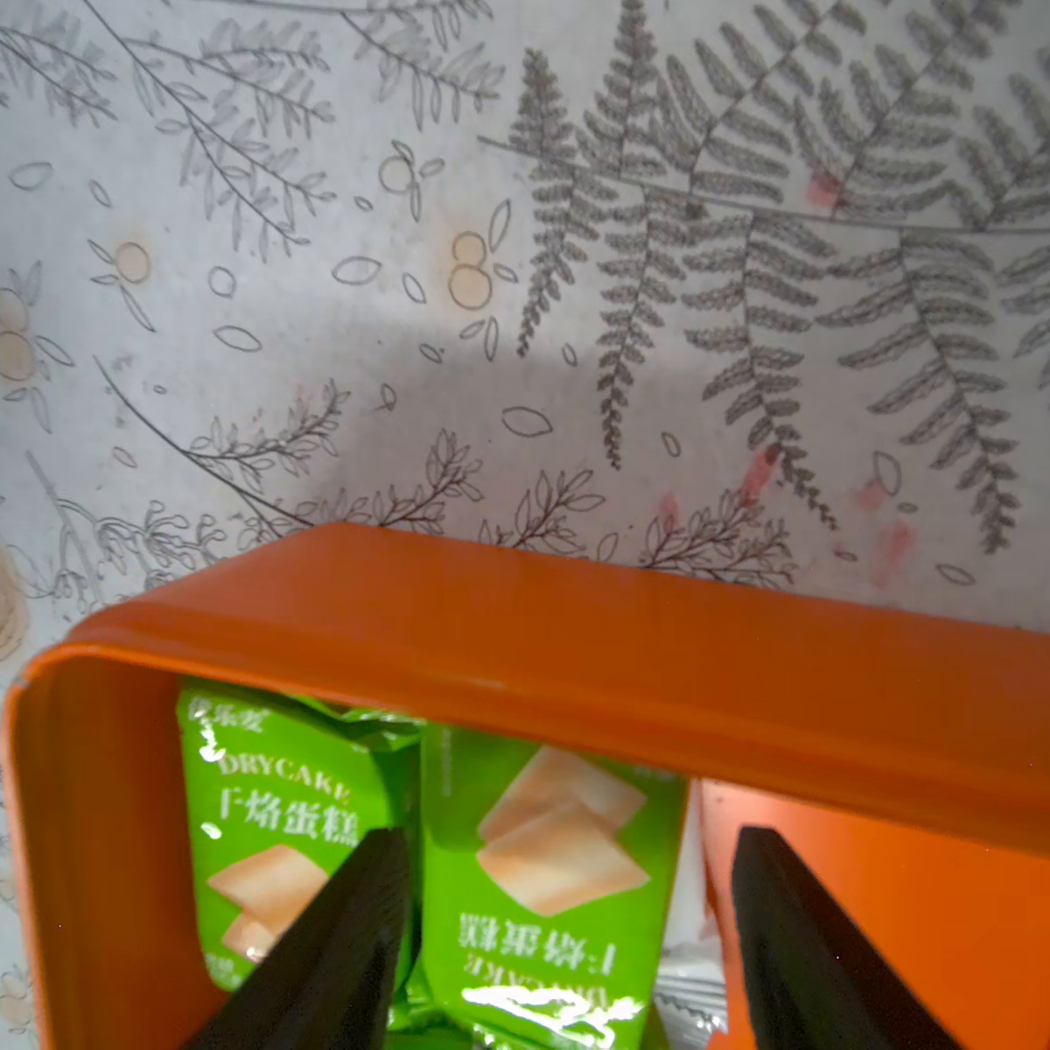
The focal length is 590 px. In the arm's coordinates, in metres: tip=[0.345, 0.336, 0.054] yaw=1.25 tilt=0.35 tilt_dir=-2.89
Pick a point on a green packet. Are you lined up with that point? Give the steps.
Green packet: pixel (556, 956)
Where the gripper would land: (577, 846)
Gap right in the image ≈ -0.004 m
Gap up in the image ≈ -0.022 m
Image right, in the arm's axes = (cos(yaw), sin(yaw)) = (cos(1.25), sin(1.25)) = (0.315, 0.949)
Image up, in the arm's axes = (-sin(yaw), cos(yaw)) = (-0.949, 0.315)
Move = gap right × image right + gap up × image up = -0.004 × (0.315, 0.949) + (-0.022) × (-0.949, 0.315) = (0.020, -0.011) m
Target = tip + move = (0.345, 0.336) + (0.020, -0.011) = (0.365, 0.325) m
Distance to move = √(0.020² + (-0.011)²) = 0.023 m
Lined up (within 0.02 m)? 0.023 ≥ 0.02, so no
